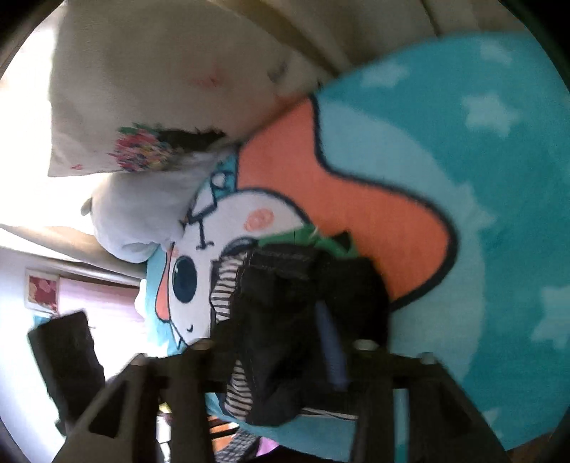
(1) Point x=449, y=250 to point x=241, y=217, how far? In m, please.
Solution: about 0.218 m
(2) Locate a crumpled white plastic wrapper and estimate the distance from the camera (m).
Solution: I can't answer that: there isn't a crumpled white plastic wrapper in the photo.
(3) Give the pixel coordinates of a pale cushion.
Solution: x=143, y=214
